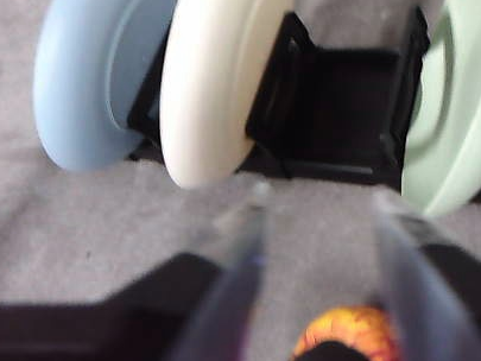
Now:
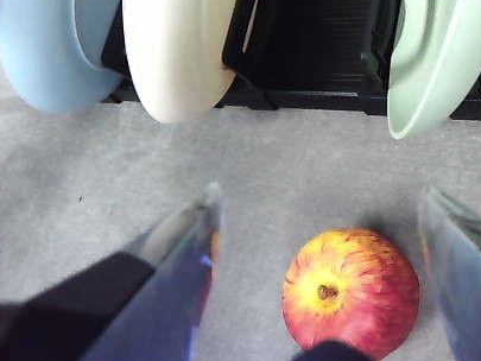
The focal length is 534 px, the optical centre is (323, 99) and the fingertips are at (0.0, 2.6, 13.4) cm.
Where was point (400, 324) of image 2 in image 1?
out of view
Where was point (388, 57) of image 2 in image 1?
[404, 138]
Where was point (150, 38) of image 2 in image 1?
[183, 107]
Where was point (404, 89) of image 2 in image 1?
[419, 170]
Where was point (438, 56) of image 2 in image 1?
[460, 145]
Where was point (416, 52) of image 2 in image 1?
[431, 135]
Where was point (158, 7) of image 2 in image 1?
[194, 82]
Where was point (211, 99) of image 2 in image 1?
[230, 165]
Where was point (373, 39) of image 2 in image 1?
[392, 122]
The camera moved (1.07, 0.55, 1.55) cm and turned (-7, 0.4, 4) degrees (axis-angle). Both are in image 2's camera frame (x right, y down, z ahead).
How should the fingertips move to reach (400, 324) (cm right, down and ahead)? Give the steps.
Same point in image 1: out of view, so can't triangulate
Estimated depth ≈ 27.5 cm
Right of the camera = (x - centre x) · depth / focal length = (400 - 323) · 27.5 / 534 = 4.0 cm
Down from the camera = (y - centre y) · depth / focal length = (324 - 99) · 27.5 / 534 = 11.6 cm
Offset = (right, down, depth) - fingertips = (4.0, 11.6, 27.5) - (0.0, 2.6, 13.4) = (4.0, 9.0, 14.1) cm
Between the fingers? no
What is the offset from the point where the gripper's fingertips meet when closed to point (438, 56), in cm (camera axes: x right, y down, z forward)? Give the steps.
Same point in image 1: (460, 145)
Lens distortion: small
Corrected for the turn = (460, 145) rotated by (7, -0.4, -4) degrees = (456, 70)
Parallax in x = 456 - 438 = 18 px
Pixels from centre = 456 - 323 = 133 px
Depth = (focal length · move right - pixels from centre · move ahead) / parallax = (534 · 1.07 - 133 · 1.55) / 18 = (571.38 - 206.15) / 18 = 365.23 / 18 = 20.3 cm
Right of the camera = (x - centre x) · depth / focal length = (438 - 323) · 20.3 / 534 = 4.4 cm
Down from the camera = (y - centre y) · depth / focal length = (56 - 99) · 20.3 / 534 = -1.6 cm
Offset = (right, down, depth) - fingertips = (4.4, -1.6, 20.3) - (0.0, 2.6, 13.4) = (4.4, -4.2, 6.9) cm
Between the fingers? no
